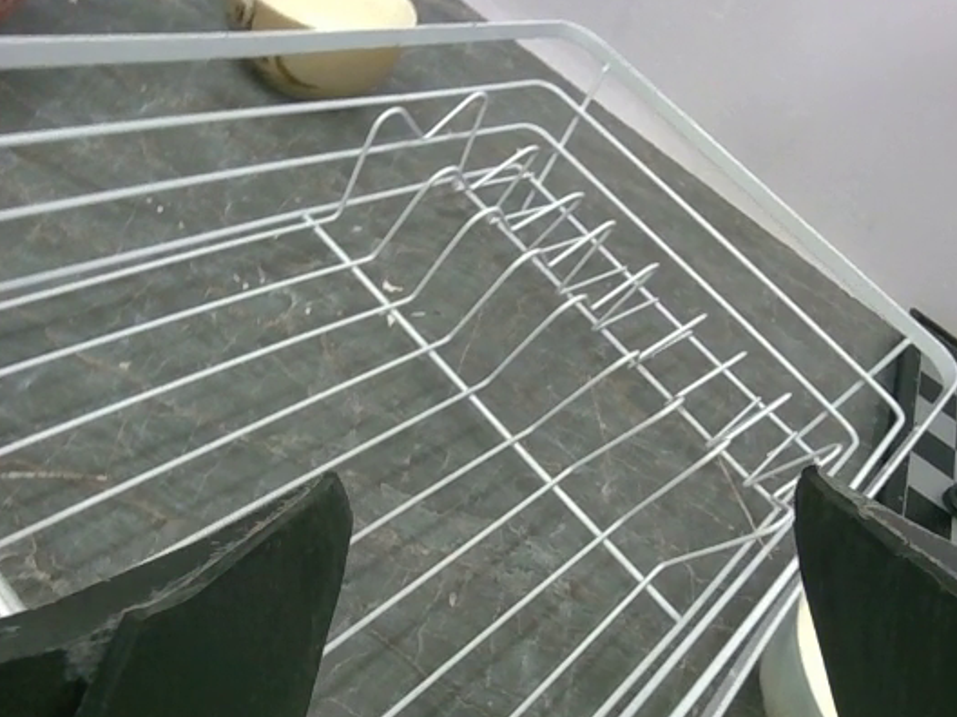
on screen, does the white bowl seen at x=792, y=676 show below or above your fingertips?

below

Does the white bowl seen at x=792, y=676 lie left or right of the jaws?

right

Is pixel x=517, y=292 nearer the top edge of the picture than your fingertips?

yes

